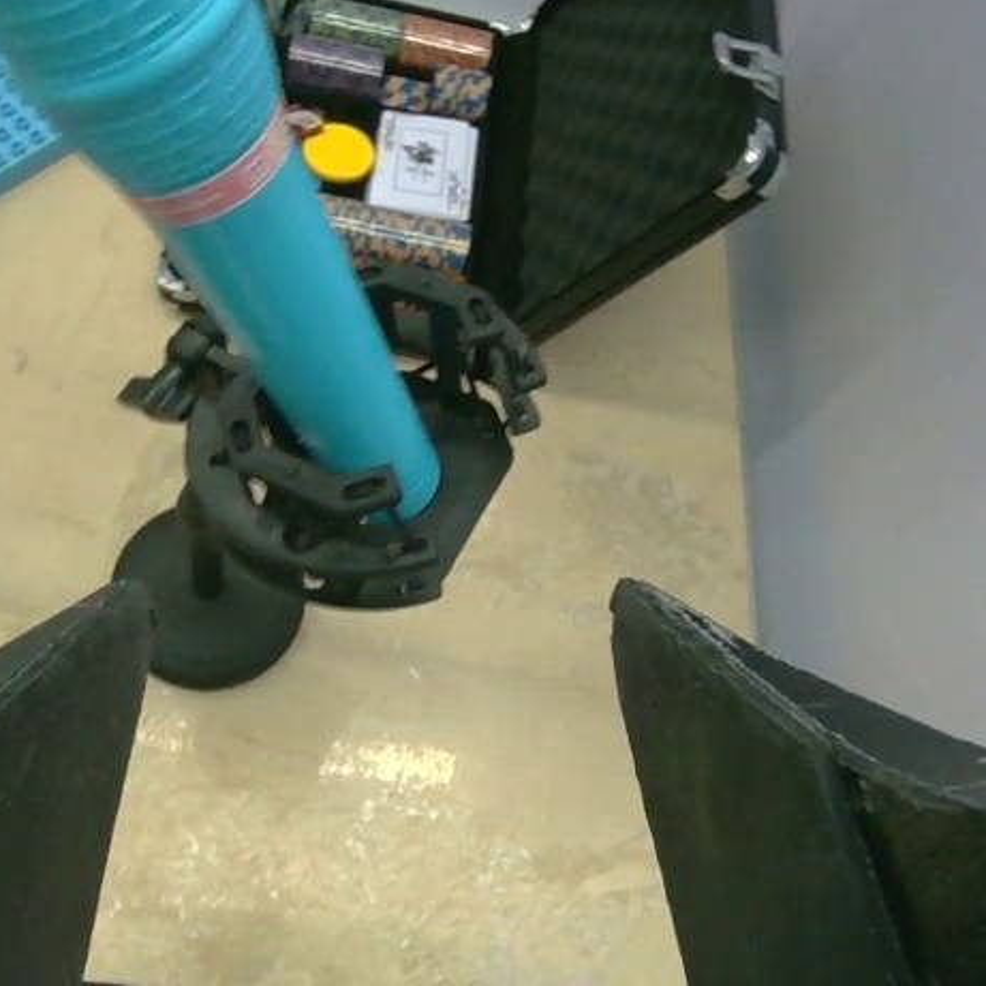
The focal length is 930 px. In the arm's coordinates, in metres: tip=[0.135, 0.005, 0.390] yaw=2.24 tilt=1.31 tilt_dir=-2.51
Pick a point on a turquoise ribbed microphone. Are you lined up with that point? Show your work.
Turquoise ribbed microphone: pixel (259, 238)
Going straight down, the gripper lands at: (294, 883)
Error right in the picture ≈ -0.023 m
Error up in the picture ≈ 0.085 m
Picture right, in the arm's axes = (cos(yaw), sin(yaw)) = (cos(2.24), sin(2.24)) = (-0.620, 0.784)
Picture up, in the arm's axes = (-sin(yaw), cos(yaw)) = (-0.784, -0.620)
Move = error right · picture right + error up · picture up = -0.023 · (-0.620, 0.784) + 0.085 · (-0.784, -0.620) = (-0.052, -0.071) m
Goal = tip + move = (0.135, 0.005) + (-0.052, -0.071) = (0.083, -0.066) m
Distance to move = √((-0.052)² + (-0.071)²) = 0.088 m
Lined up (within 0.02 m)? 0.088 ≥ 0.02, so no
